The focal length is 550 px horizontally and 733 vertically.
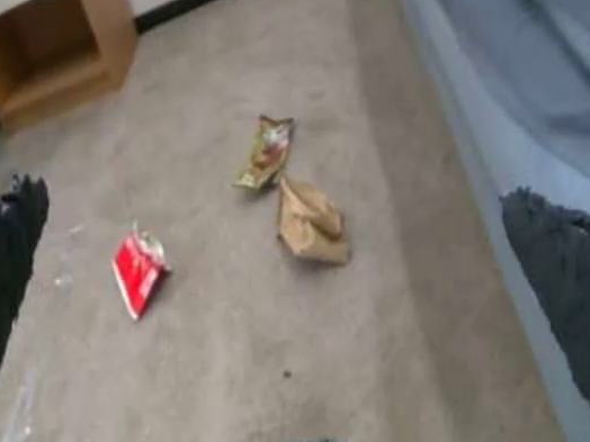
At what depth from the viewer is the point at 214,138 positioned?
123.8cm

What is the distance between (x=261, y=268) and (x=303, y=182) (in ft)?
0.589

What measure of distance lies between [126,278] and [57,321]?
5.82 inches

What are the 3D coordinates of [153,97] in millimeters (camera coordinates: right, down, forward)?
(-393, -257, 1477)

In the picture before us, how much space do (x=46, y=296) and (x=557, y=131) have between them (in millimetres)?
932

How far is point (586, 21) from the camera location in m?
0.478

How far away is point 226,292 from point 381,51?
23.76 inches

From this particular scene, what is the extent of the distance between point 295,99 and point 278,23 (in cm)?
36.8

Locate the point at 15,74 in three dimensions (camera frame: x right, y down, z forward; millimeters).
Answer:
(-928, -364, 1709)

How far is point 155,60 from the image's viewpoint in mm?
1637

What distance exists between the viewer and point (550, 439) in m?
0.630

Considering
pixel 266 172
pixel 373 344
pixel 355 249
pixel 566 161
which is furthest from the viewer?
pixel 266 172

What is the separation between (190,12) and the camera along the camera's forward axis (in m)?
1.796

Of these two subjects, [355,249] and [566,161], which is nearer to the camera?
[566,161]

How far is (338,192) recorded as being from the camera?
3.258 feet

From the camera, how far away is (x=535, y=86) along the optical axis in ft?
1.516

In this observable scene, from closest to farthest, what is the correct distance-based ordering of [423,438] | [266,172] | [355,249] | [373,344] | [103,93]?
[423,438]
[373,344]
[355,249]
[266,172]
[103,93]

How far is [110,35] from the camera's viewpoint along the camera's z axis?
1597mm

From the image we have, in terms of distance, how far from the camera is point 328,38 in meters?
1.374

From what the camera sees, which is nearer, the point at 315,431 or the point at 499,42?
the point at 499,42

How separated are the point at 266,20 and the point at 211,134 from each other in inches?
17.02

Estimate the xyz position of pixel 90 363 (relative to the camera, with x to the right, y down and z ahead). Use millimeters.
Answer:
(-342, 180, 886)

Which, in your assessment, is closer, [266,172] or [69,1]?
[266,172]
